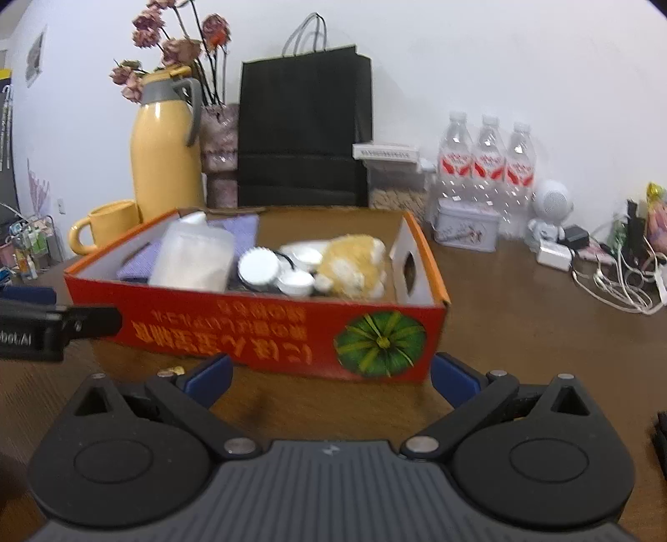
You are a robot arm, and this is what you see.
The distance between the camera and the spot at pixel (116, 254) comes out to 28.4 centimeters.
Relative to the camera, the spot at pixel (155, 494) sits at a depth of 3.6 centimeters.
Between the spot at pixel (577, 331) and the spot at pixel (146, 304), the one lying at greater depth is the spot at pixel (577, 331).
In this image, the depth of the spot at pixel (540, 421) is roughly 5.5 centimeters.
